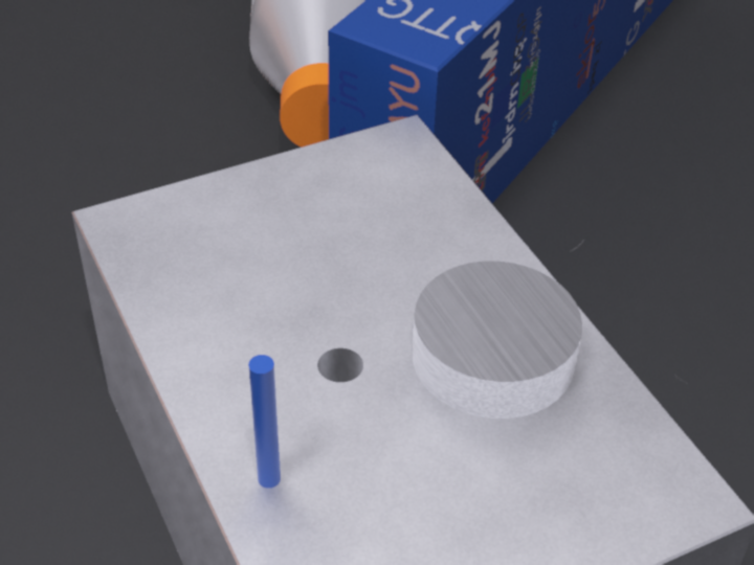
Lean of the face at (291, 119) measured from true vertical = 0 deg
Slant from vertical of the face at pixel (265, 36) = 22 deg
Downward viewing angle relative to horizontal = 44 deg
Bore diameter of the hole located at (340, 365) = 0.011 metres
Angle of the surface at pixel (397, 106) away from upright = 0 deg
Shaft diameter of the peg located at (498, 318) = 0.039 metres
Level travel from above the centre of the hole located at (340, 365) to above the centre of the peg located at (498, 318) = 0.037 metres
